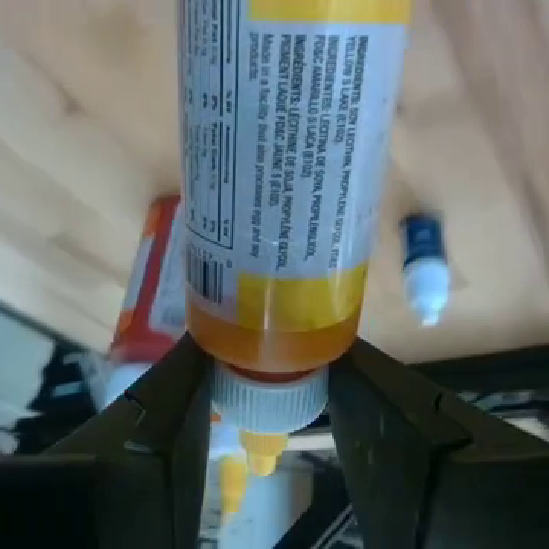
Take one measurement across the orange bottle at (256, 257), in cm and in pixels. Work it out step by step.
Actual size ≈ 3.2 cm
Endpoints: (183, 257), (368, 257)
Size in pixels = 368 - 183 = 185 px
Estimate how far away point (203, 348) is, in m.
0.09
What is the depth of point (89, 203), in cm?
23.7
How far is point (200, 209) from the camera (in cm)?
8.1
